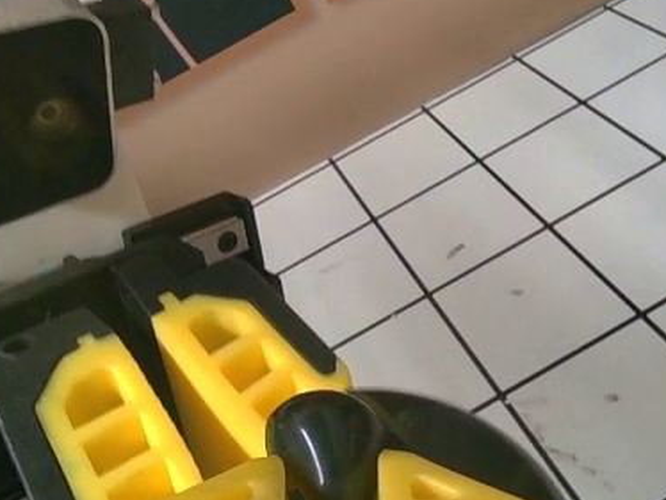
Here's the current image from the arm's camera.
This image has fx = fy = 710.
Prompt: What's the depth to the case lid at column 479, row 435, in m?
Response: 0.096 meters.

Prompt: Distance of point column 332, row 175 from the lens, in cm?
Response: Roughly 64.3 centimeters.

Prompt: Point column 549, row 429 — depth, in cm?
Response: About 40.7 centimeters from the camera.

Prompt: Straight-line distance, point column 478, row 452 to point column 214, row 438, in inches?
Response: It comes to 2.2 inches.

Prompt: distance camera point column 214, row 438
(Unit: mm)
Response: The camera is 131 millimeters from point column 214, row 438.

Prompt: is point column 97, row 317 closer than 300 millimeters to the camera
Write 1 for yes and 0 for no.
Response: 1

